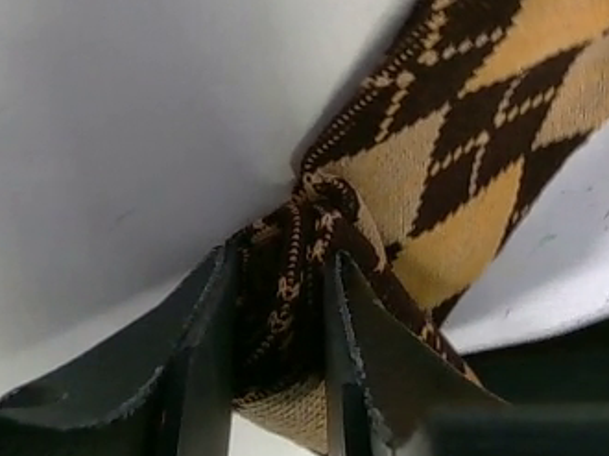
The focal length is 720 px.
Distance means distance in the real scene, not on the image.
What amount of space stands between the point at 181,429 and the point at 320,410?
76 mm

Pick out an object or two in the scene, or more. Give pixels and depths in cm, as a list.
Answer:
- socks (497, 82): 16.1 cm

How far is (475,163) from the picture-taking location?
6.71 inches

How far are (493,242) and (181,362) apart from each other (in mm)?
118

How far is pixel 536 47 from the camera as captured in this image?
0.525ft

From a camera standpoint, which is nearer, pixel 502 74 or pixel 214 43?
pixel 214 43

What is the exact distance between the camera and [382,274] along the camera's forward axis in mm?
162

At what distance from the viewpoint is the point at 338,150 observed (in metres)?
0.154

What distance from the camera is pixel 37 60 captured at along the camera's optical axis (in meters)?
0.113

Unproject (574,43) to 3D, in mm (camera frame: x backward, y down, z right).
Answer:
(-165, -43, 63)

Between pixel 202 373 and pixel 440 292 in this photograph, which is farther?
pixel 440 292

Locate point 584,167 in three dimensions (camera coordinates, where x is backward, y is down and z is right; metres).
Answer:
(-0.217, -0.019, 0.085)

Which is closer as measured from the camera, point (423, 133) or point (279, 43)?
point (279, 43)

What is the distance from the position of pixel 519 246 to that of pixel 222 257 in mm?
117

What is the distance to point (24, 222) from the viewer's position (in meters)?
0.129

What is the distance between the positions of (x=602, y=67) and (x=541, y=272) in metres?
0.081

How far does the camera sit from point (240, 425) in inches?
7.83

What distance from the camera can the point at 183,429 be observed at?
9.2 cm
